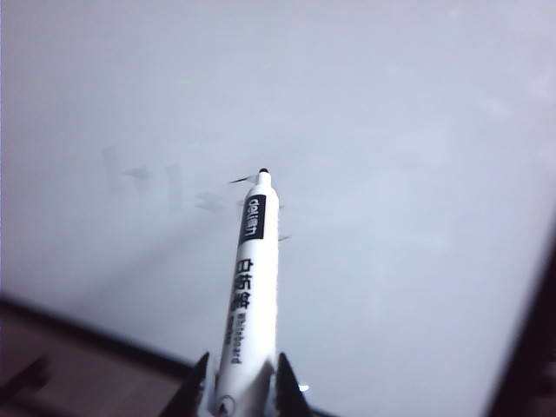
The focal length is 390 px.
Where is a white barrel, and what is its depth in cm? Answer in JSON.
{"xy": [248, 362], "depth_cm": 9.7}
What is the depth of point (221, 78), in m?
0.428
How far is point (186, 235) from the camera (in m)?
0.541
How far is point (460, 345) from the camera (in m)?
0.447
